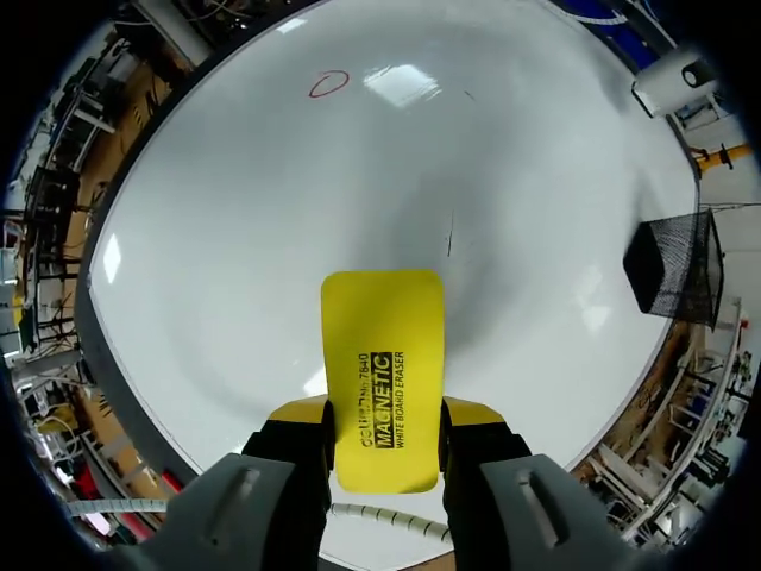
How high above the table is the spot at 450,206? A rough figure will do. ~0 in
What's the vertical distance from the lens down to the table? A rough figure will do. ~6 in
